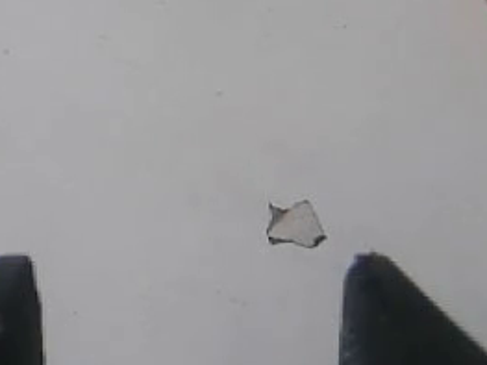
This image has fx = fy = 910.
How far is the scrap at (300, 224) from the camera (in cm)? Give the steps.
Actual span ≈ 2.0 cm
Endpoints: (269, 224), (321, 224)
Span in pixels = 321 - 269 = 52 px
Distance = focal length × actual span / span in pixels = 910 × 2.0 / 52 = 35.0 cm
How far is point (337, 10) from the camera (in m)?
0.453
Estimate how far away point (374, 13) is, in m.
0.452
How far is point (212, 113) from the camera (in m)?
0.388
